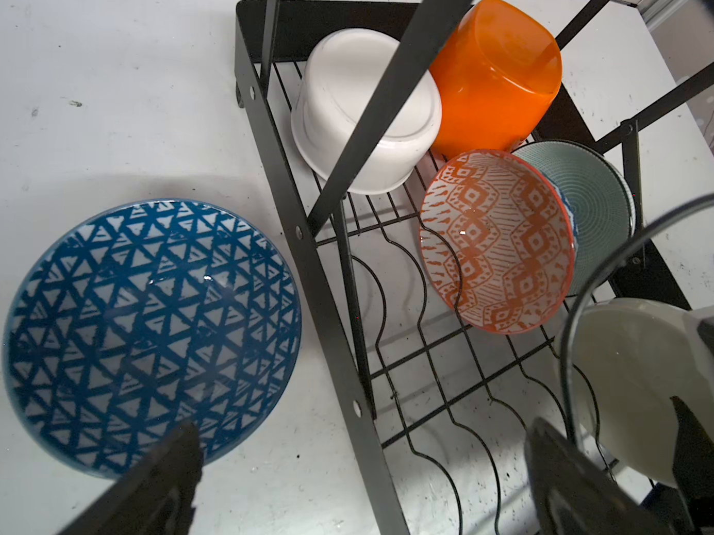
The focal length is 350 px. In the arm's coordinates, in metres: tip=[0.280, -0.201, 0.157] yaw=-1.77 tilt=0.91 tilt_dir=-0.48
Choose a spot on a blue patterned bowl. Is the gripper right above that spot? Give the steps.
Blue patterned bowl: pixel (147, 330)
Where the gripper would land: (280, 412)
Offset right in the picture ≈ -0.081 m
Offset up in the picture ≈ 0.042 m
Picture right, in the arm's axes = (cos(yaw), sin(yaw)) = (cos(-1.77), sin(-1.77)) = (-0.198, -0.980)
Picture up, in the arm's axes = (-sin(yaw), cos(yaw)) = (0.980, -0.198)
Move = offset right · picture right + offset up · picture up = -0.081 · (-0.198, -0.980) + 0.042 · (0.980, -0.198) = (0.057, 0.071) m
New position = tip + move = (0.280, -0.201) + (0.057, 0.071) = (0.337, -0.130) m
Distance to move = √(0.057² + 0.071²) = 0.091 m
Lined up (within 0.02 m)? 0.091 ≥ 0.02, so no
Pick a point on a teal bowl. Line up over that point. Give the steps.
Teal bowl: pixel (596, 190)
Where the gripper would land: (280, 412)
Offset right in the picture ≈ 0.211 m
Offset up in the picture ≈ 0.139 m
Picture right, in the arm's axes = (cos(yaw), sin(yaw)) = (cos(-1.77), sin(-1.77)) = (-0.198, -0.980)
Picture up, in the arm's axes = (-sin(yaw), cos(yaw)) = (0.980, -0.198)
Move = offset right · picture right + offset up · picture up = 0.211 · (-0.198, -0.980) + 0.139 · (0.980, -0.198) = (0.094, -0.234) m
New position = tip + move = (0.280, -0.201) + (0.094, -0.234) = (0.374, -0.435) m
Distance to move = √(0.094² + (-0.234)²) = 0.252 m
Already lined up (within 0.02 m)? 0.252 ≥ 0.02, so no
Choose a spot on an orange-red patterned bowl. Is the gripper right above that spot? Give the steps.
Orange-red patterned bowl: pixel (495, 239)
Where the gripper would land: (280, 412)
Offset right in the picture ≈ 0.148 m
Offset up in the picture ≈ 0.111 m
Picture right, in the arm's axes = (cos(yaw), sin(yaw)) = (cos(-1.77), sin(-1.77)) = (-0.198, -0.980)
Picture up, in the arm's axes = (-sin(yaw), cos(yaw)) = (0.980, -0.198)
Move = offset right · picture right + offset up · picture up = 0.148 · (-0.198, -0.980) + 0.111 · (0.980, -0.198) = (0.079, -0.167) m
New position = tip + move = (0.280, -0.201) + (0.079, -0.167) = (0.359, -0.368) m
Distance to move = √(0.079² + (-0.167)²) = 0.185 m
Lined up (within 0.02 m)? 0.185 ≥ 0.02, so no
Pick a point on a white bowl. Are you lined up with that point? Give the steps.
White bowl: pixel (339, 85)
Where the gripper would land: (280, 412)
Offset right in the picture ≈ 0.012 m
Offset up in the picture ≈ 0.184 m
Picture right, in the arm's axes = (cos(yaw), sin(yaw)) = (cos(-1.77), sin(-1.77)) = (-0.198, -0.980)
Picture up, in the arm's axes = (-sin(yaw), cos(yaw)) = (0.980, -0.198)
Move = offset right · picture right + offset up · picture up = 0.012 · (-0.198, -0.980) + 0.184 · (0.980, -0.198) = (0.178, -0.048) m
New position = tip + move = (0.280, -0.201) + (0.178, -0.048) = (0.458, -0.249) m
Distance to move = √(0.178² + (-0.048)²) = 0.184 m
Lined up (within 0.02 m)? 0.184 ≥ 0.02, so no
